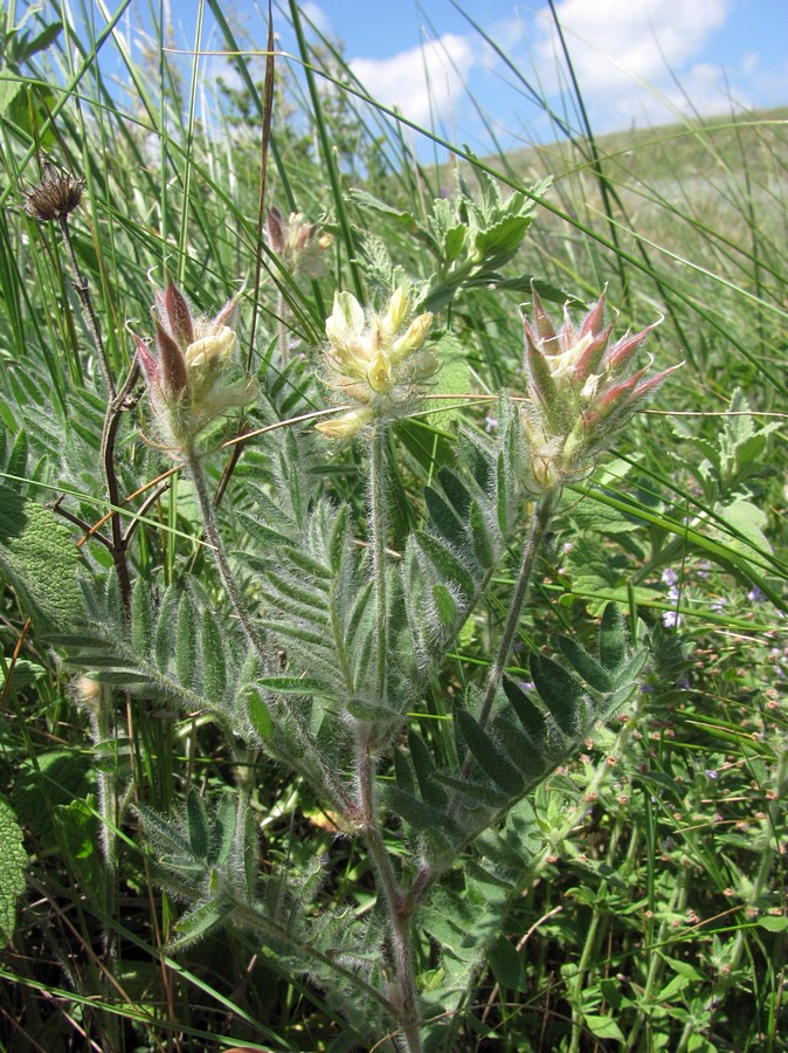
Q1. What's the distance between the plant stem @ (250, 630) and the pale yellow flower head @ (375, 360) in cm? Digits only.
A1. 5.2

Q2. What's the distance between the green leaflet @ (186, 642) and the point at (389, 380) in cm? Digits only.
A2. 5.9

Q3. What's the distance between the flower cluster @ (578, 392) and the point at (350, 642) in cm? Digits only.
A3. 5.7

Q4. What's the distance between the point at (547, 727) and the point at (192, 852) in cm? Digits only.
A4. 6.6

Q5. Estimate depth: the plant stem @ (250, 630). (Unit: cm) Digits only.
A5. 23.4

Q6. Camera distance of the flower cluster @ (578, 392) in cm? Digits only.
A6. 22.0

